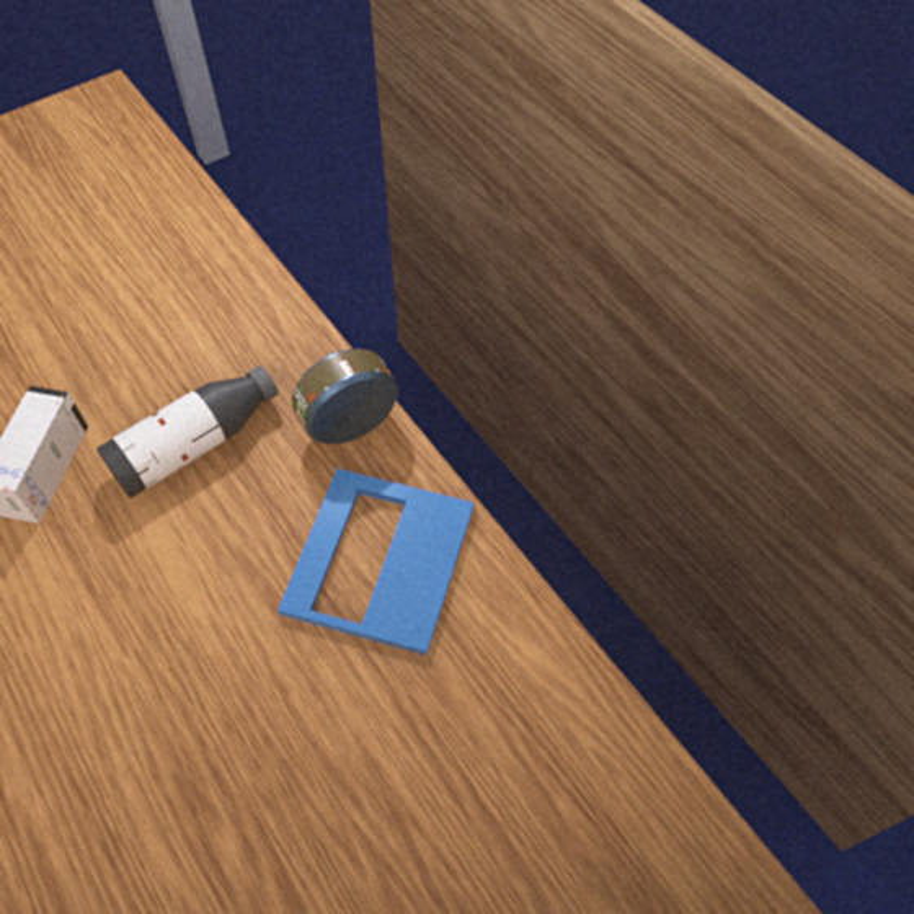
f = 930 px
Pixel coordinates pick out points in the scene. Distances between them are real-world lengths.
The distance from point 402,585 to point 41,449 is 31.0 cm.
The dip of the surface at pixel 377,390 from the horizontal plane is 90 deg.
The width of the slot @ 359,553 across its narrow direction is 4.2 cm.
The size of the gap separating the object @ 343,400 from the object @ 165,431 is 3.1 cm.
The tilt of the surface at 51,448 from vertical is 0 deg.
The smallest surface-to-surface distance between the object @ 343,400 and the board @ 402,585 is 2.3 cm.
